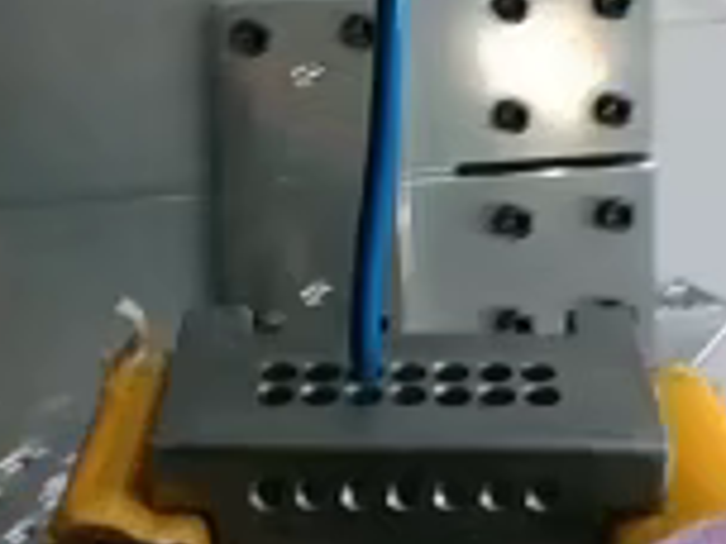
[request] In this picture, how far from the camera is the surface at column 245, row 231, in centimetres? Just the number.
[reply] 38.7
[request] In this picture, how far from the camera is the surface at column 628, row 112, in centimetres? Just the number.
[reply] 40.3
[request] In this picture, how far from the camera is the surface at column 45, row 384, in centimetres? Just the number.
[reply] 39.0
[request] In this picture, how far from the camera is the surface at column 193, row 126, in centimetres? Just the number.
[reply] 38.3
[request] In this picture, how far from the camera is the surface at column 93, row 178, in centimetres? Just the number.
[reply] 38.1
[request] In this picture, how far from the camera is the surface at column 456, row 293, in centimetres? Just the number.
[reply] 40.4
